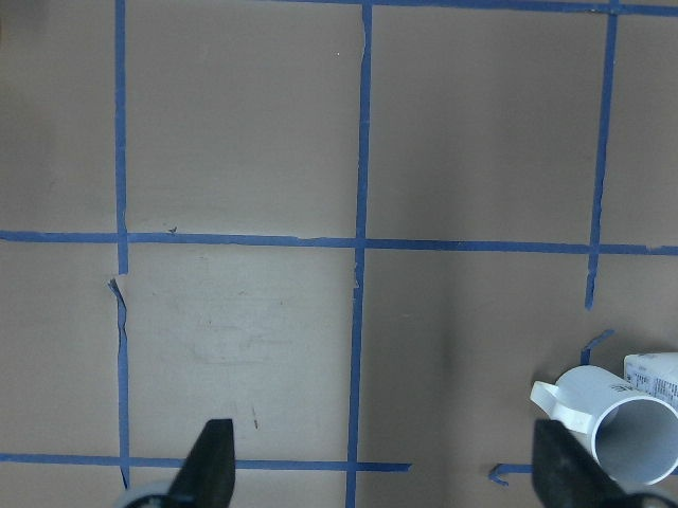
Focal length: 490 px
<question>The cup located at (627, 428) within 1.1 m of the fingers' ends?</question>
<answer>Yes.</answer>
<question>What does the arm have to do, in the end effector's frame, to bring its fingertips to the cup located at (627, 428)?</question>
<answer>Right: 0.270 m, down: 0.151 m, forward: 0.315 m.</answer>
